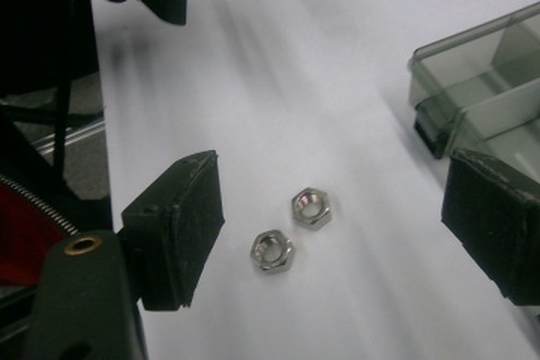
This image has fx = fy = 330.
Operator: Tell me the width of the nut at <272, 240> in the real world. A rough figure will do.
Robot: 2 cm
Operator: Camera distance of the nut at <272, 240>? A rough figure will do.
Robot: 18 cm
